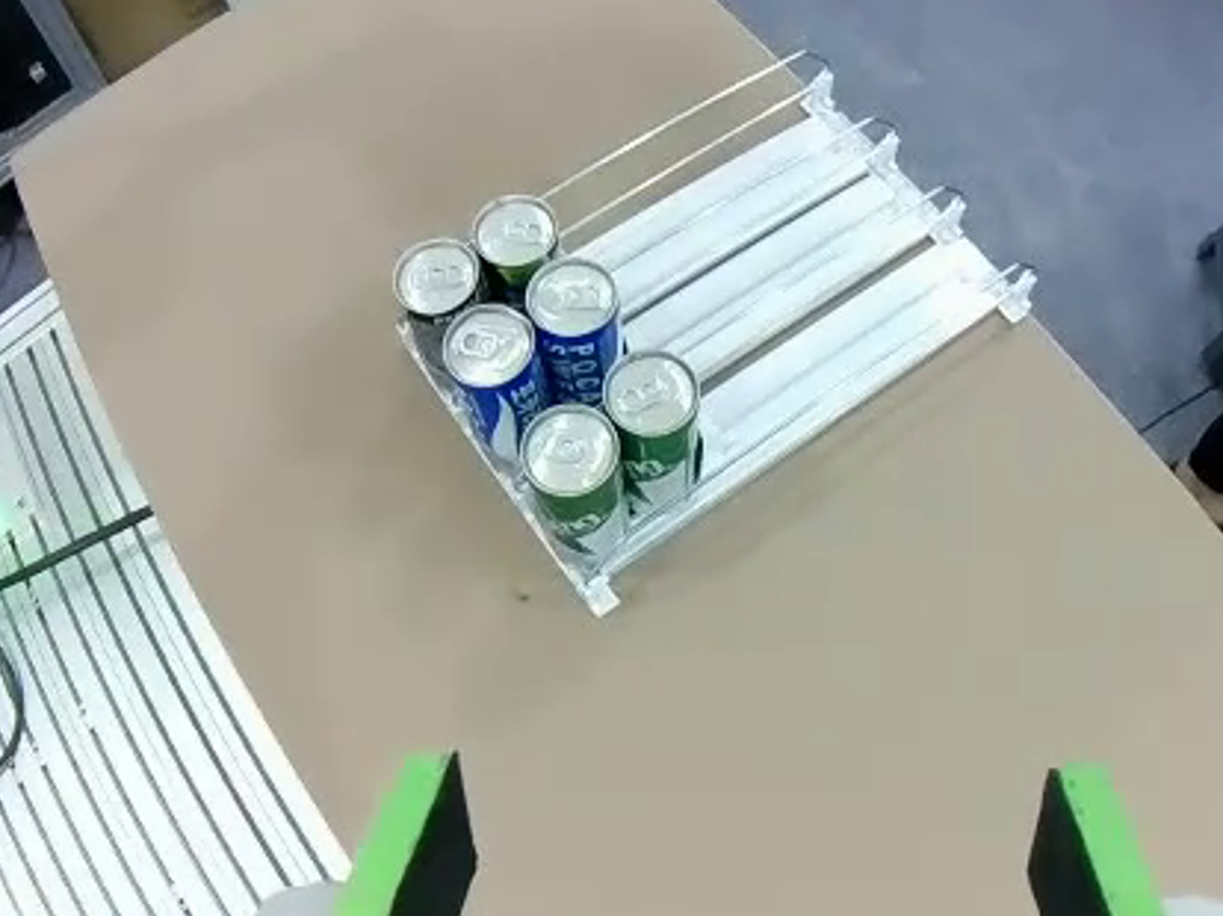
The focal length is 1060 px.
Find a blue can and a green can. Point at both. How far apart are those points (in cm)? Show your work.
Blue can: pixel (568, 296), depth ≈ 58.0 cm
Green can: pixel (654, 394), depth ≈ 56.3 cm
Gap in the image plane ≈ 7.5 cm
Depth gap = 58.0 - 56.3 = 1.7 cm
Distance = √(gap in the image plane² + depth gap²) = √(7.5² + 1.7²) = 7.7 cm
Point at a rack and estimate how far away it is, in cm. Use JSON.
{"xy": [799, 270], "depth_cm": 75.1}
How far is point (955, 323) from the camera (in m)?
0.740
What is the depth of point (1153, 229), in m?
1.865
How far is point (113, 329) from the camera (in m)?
0.723
